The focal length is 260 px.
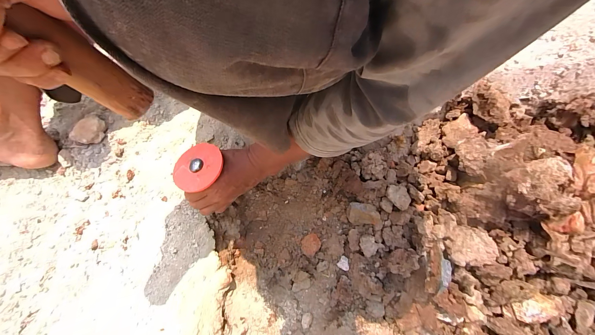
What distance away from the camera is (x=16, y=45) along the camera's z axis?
16.7 centimetres

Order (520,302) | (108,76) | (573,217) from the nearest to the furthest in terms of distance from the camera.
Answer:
(108,76) < (573,217) < (520,302)

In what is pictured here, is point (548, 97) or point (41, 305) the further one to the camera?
point (548, 97)

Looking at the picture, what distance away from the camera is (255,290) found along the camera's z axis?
0.459 meters

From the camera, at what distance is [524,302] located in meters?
0.432

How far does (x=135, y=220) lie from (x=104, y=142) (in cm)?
16.9

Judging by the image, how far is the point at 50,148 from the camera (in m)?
0.454

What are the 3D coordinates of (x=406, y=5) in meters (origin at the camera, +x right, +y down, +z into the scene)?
(0.065, -0.097, 0.154)

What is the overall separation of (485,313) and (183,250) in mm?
527

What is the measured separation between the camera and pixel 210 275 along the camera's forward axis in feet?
1.322

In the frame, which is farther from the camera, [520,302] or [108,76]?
[520,302]

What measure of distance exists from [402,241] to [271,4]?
1.553 ft

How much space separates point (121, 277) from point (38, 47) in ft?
1.122

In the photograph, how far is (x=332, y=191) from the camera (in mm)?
524

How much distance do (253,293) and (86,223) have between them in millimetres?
308

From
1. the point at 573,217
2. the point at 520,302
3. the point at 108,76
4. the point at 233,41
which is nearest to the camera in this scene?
the point at 233,41

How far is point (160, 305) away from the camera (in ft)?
1.214

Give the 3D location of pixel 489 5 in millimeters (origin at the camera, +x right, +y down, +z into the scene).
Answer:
(87, -74, 116)

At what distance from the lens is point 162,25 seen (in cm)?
8.9

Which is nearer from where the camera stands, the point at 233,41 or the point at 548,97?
the point at 233,41

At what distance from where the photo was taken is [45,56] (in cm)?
18.1

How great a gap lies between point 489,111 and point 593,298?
384 mm

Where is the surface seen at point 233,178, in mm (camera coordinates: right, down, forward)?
(-95, 17, 384)
